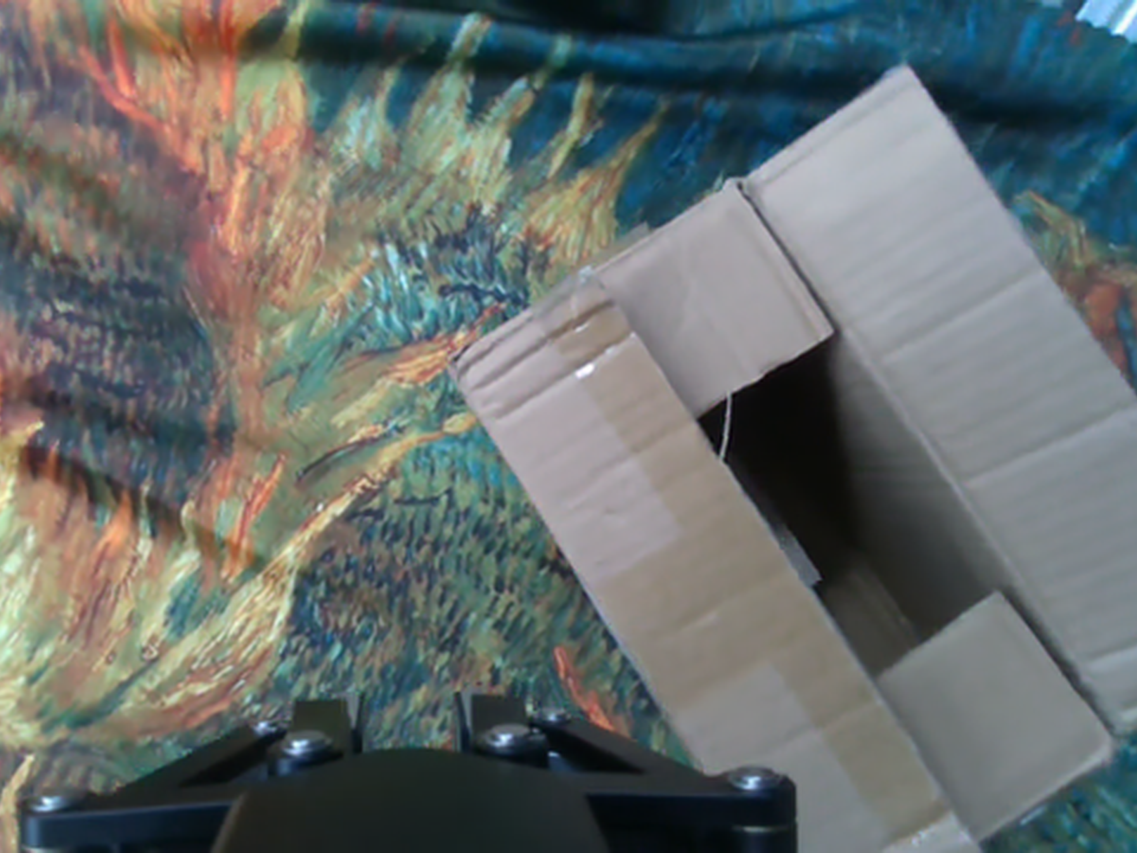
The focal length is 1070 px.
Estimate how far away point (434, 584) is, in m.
0.47
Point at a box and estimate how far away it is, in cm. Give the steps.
Location: (948, 446)
Edge pixels: (683, 216), (1053, 790)
Span in pixels = √((1053 − 683)² + (790 − 216)²) = 683 px
Actual span ≈ 20.6 cm
Distance from the camera = focal length × actual span ÷ span in pixels = 1070 × 20.6 ÷ 683 = 32.3 cm
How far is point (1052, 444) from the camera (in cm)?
30.7
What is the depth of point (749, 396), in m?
0.46
